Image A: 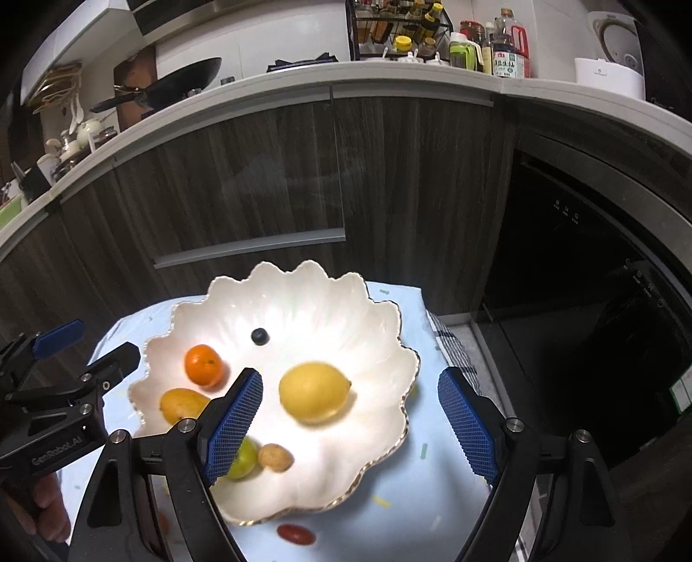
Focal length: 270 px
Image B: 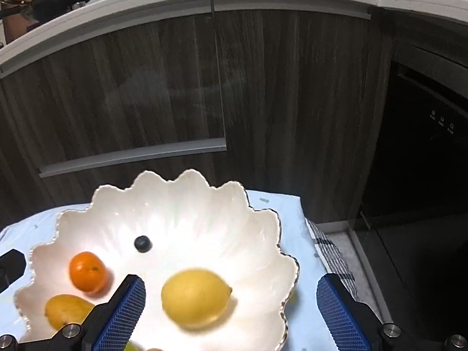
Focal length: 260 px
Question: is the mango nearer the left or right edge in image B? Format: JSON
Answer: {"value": "left"}

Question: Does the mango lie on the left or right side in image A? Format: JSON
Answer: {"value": "left"}

